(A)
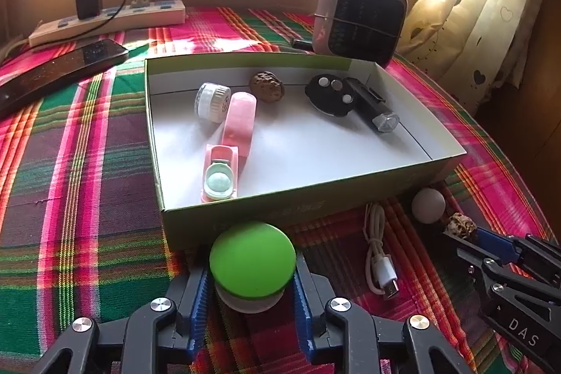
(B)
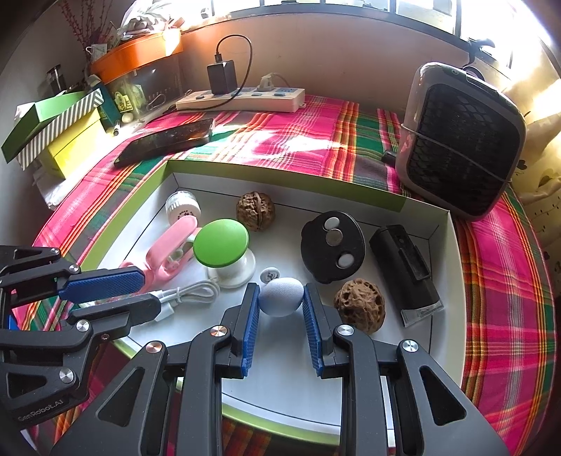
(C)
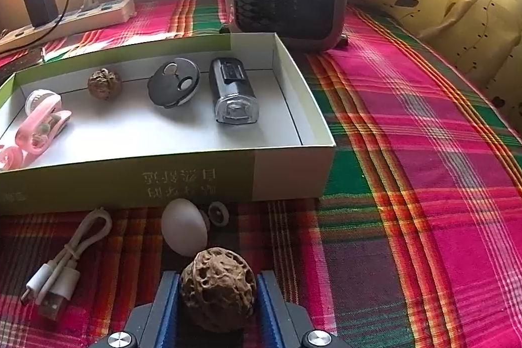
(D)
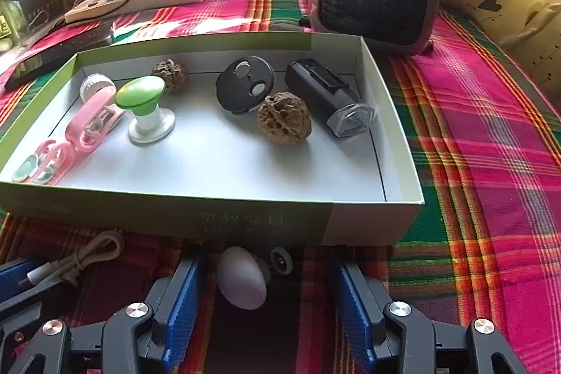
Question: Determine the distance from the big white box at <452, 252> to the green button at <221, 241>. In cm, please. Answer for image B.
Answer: 14.4 cm

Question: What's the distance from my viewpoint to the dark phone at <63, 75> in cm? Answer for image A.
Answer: 20.1 cm

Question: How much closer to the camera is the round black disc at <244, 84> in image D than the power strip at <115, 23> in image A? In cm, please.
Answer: 11.6 cm

